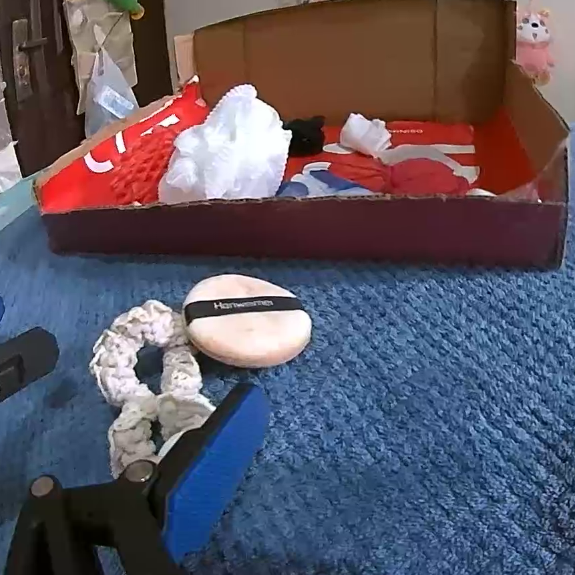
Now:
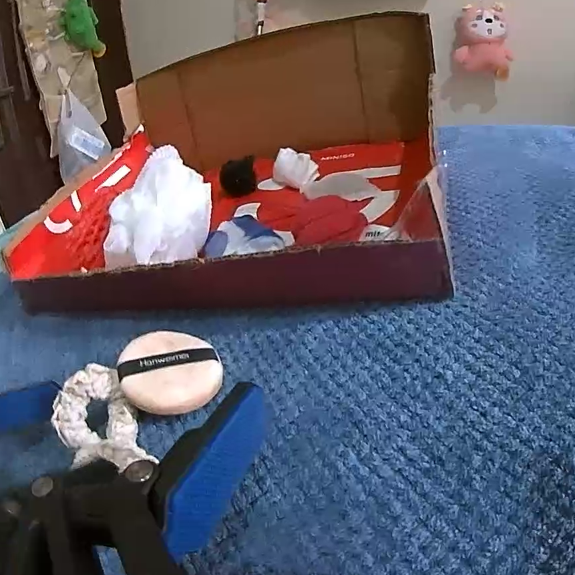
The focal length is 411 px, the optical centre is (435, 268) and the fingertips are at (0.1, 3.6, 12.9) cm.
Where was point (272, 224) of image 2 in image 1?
[354, 181]
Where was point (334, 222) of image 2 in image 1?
[435, 181]
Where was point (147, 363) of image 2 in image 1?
[222, 306]
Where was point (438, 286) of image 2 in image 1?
[548, 255]
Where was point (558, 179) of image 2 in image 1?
out of view
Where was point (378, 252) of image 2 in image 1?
[504, 209]
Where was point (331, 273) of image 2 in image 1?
[444, 228]
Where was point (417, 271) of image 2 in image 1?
[535, 235]
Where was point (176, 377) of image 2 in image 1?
[258, 325]
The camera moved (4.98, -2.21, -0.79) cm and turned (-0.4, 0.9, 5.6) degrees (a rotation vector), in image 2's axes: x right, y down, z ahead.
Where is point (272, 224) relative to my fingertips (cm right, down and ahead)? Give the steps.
Match in image 1: (354, 181)
Lens distortion: too large to triangulate
Estimated depth ≈ 28.9 cm
Right of the camera ≈ -12.1 cm
Down from the camera ≈ -3.3 cm
From the fingertips = (right, down, depth) - fingertips = (-12.1, -3.3, 28.9) - (0.1, 3.6, 12.9) = (-12.2, -6.9, 16.0) cm
If I closed now, would that point be between the fingertips? no
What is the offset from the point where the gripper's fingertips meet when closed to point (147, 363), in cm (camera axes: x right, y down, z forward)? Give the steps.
Match in image 1: (222, 306)
Lens distortion: too large to triangulate
Estimated depth ≈ 15.4 cm
Right of the camera ≈ -13.5 cm
Down from the camera ≈ 4.5 cm
From the fingertips = (right, down, depth) - fingertips = (-13.5, 4.5, 15.4) - (0.1, 3.6, 12.9) = (-13.6, 0.9, 2.5) cm
If I closed now, would that point be between the fingertips? no
